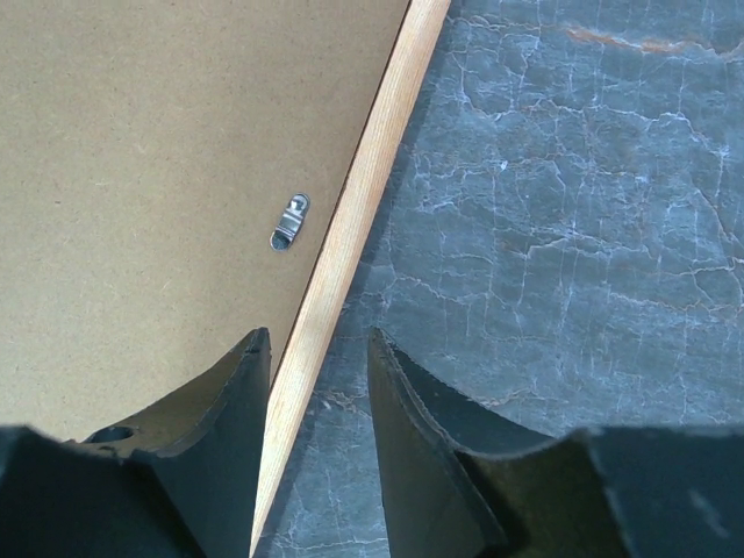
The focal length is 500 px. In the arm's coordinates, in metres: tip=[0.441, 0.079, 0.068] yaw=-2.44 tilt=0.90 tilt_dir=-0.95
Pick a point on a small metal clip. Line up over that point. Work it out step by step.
Small metal clip: pixel (288, 227)
Going straight down, the gripper lands at: (307, 326)
Gap right in the image: about -0.007 m
Gap up in the image: about 0.038 m
Image right, in the arm's axes = (cos(yaw), sin(yaw)) = (cos(-2.44), sin(-2.44)) = (-0.764, -0.645)
Image up, in the arm's axes = (-sin(yaw), cos(yaw)) = (0.645, -0.764)
Move = gap right * image right + gap up * image up = -0.007 * (-0.764, -0.645) + 0.038 * (0.645, -0.764) = (0.030, -0.025) m
Goal = tip + move = (0.441, 0.079) + (0.030, -0.025) = (0.471, 0.054) m
Length of the move = sqrt(0.030^2 + (-0.025)^2) = 0.039 m
Lined up before moving (within 0.02 m)? 0.039 >= 0.02, so no
